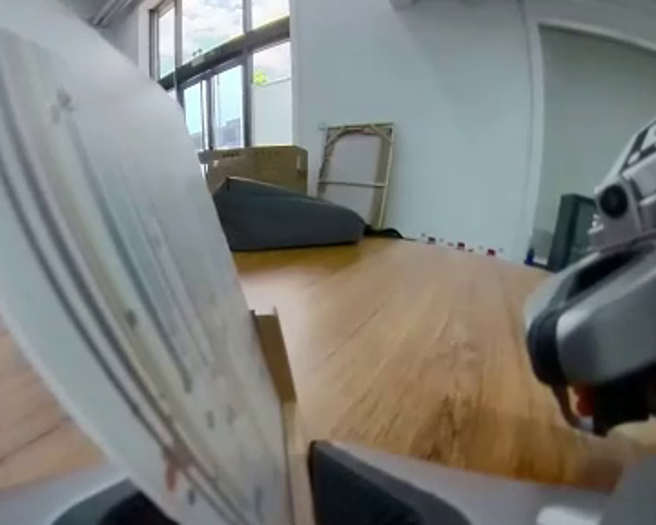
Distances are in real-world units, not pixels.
Q1. Tell me the distance between pixel [407, 247] and pixel [22, 471]. Round it.
A1. Roughly 0.68 metres

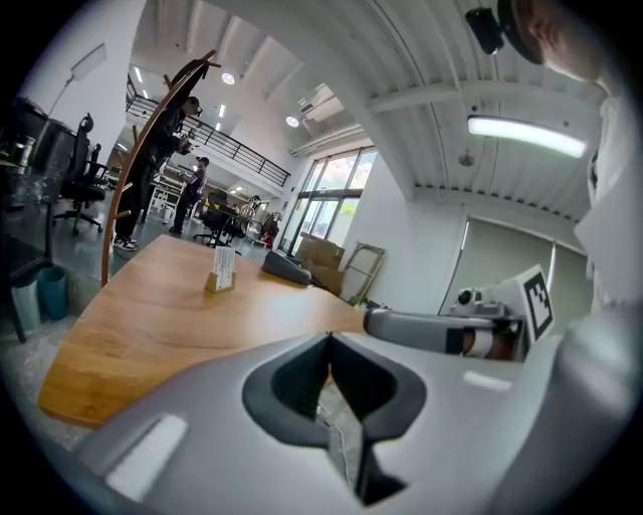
Q2. Tell me the distance between pixel [435, 270] and pixel [228, 152]. Round it.
A2. Roughly 7.28 metres

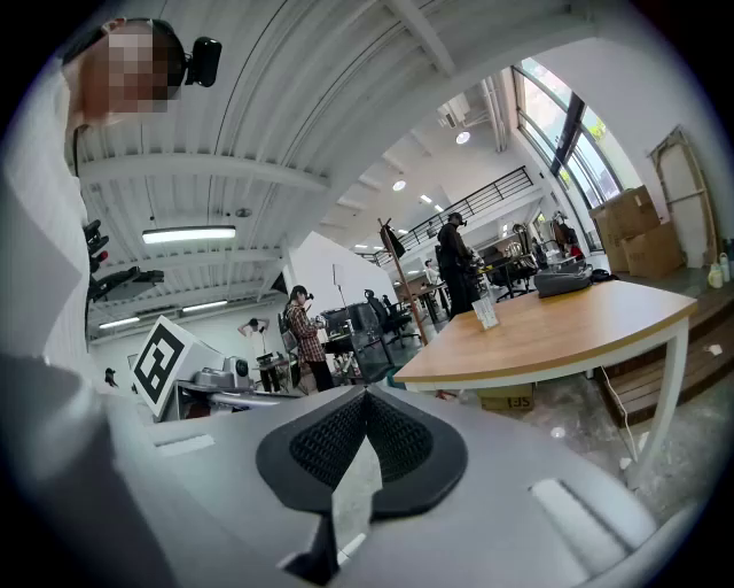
Q3. Tell me the distance between pixel [478, 381] and pixel [358, 380]. Round it.
A3. Roughly 1.79 metres

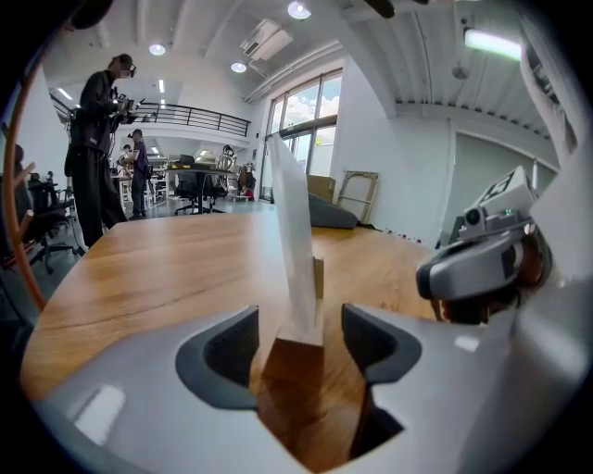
Q4. Tell me the distance between pixel [402, 180] and pixel [305, 129]. Round it.
A4. Roughly 3.02 metres

